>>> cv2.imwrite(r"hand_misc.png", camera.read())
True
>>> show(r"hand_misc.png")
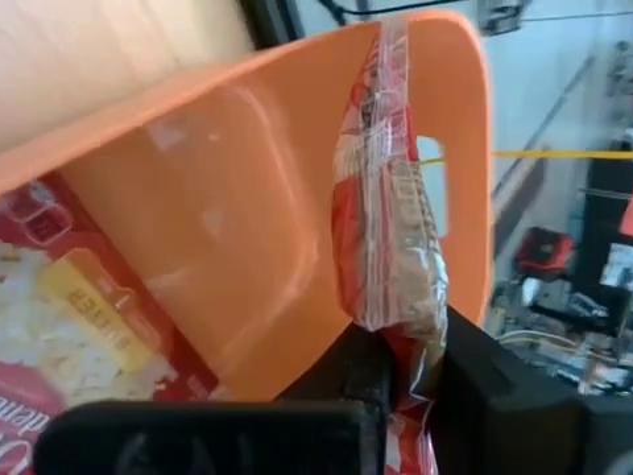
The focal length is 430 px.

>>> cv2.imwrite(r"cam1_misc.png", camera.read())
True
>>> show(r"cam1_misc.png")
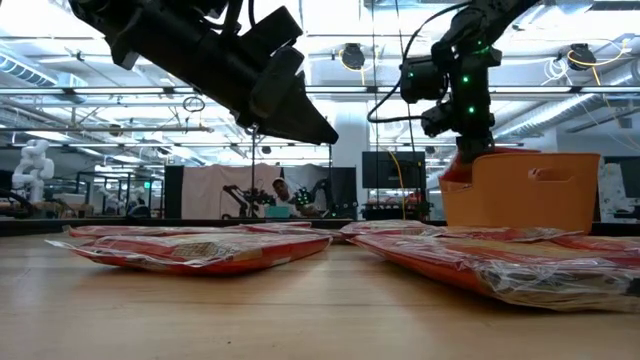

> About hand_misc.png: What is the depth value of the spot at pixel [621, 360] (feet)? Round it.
It's about 12 feet away.
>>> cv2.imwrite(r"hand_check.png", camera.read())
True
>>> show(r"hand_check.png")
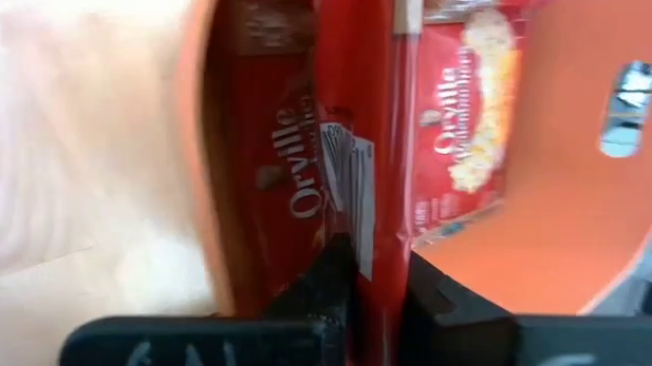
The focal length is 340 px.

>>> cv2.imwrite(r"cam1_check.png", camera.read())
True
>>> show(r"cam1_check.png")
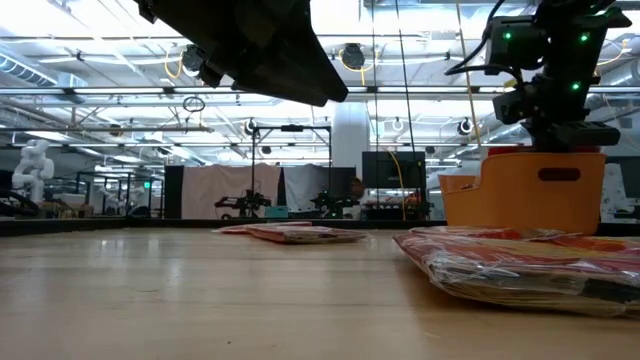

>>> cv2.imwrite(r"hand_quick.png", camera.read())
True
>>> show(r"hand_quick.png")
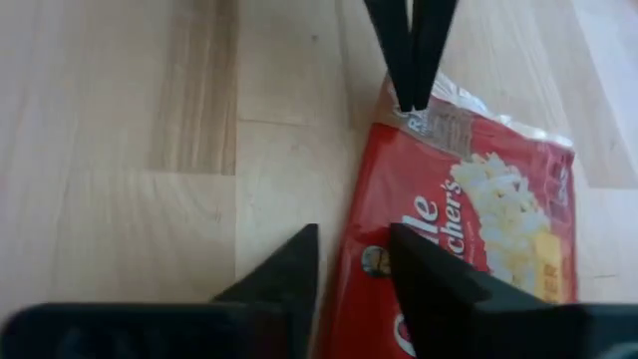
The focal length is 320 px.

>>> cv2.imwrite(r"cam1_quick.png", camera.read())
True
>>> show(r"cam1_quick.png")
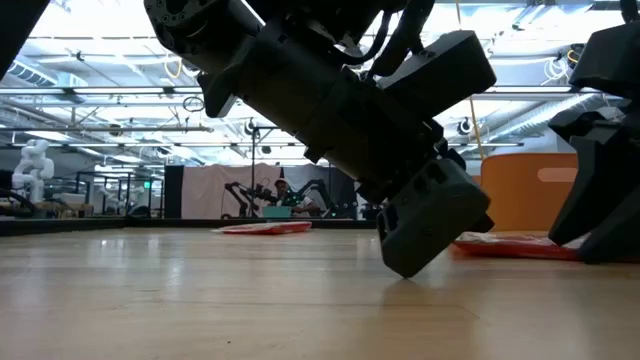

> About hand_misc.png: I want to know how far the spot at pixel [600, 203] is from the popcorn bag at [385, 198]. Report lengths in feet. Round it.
Estimated: 16 feet.
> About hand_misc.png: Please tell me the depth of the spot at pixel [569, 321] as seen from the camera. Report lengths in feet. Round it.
Roughly 13 feet.
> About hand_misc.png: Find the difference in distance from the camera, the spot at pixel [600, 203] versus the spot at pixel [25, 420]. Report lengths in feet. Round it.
13 feet more distance.
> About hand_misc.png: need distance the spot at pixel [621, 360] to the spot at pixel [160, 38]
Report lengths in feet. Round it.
Looks like 15 feet.
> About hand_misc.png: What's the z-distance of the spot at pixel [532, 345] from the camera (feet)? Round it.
Estimated at 13 feet.
